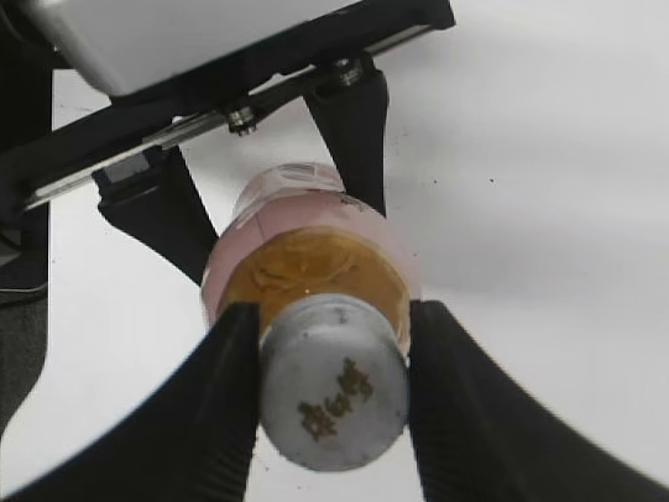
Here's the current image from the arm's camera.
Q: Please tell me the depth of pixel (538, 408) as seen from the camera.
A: 8.3 cm.
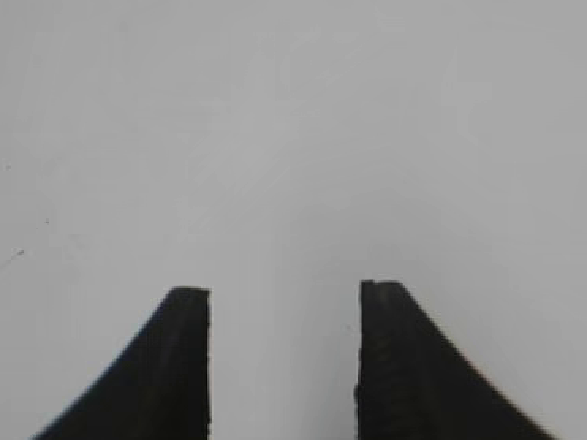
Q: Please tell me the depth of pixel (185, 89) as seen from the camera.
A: 48.2 cm.
